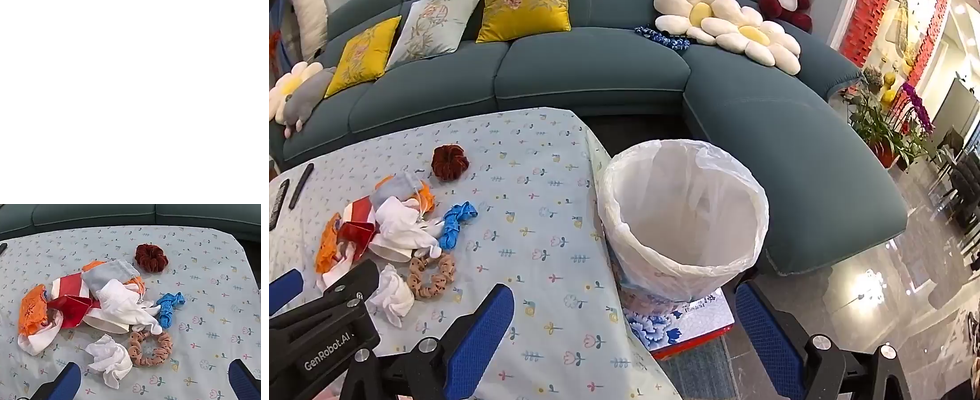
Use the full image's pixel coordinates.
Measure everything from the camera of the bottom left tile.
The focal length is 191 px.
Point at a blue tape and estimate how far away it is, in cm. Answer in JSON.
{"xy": [168, 307], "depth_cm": 34.1}
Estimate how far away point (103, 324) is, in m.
0.324
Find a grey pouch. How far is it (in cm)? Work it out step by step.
Position in the image: (107, 274)
Endpoints: (86, 285), (131, 264)
Apparent span = √((131 − 86)² + (285 − 264)²) = 50 px
Real span ≈ 9.5 cm
Depth = focal length × real span ÷ apparent span = 191 × 9.5 ÷ 50 = 36.3 cm
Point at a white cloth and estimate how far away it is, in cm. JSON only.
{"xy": [122, 304], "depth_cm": 29.1}
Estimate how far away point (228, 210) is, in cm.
77.6
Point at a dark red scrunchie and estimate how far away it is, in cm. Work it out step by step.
Position in the image: (151, 257)
Endpoints: (135, 255), (168, 262)
Apparent span = √((168 − 135)² + (262 − 255)²) = 34 px
Real span ≈ 7.6 cm
Depth = focal length × real span ÷ apparent span = 191 × 7.6 ÷ 34 = 42.7 cm
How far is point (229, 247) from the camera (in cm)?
46.7
